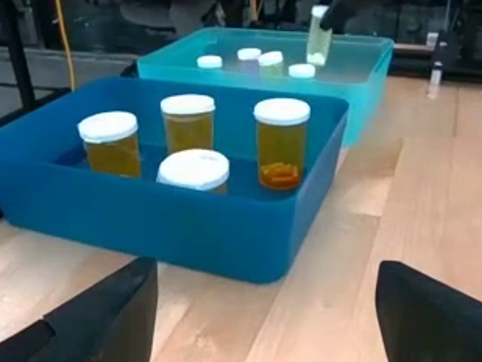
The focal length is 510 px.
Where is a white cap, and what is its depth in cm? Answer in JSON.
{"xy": [279, 113], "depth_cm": 41.0}
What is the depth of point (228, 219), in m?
0.30
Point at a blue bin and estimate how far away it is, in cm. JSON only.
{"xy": [231, 233], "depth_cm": 30.8}
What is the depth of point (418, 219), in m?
0.39
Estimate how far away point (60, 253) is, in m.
0.37
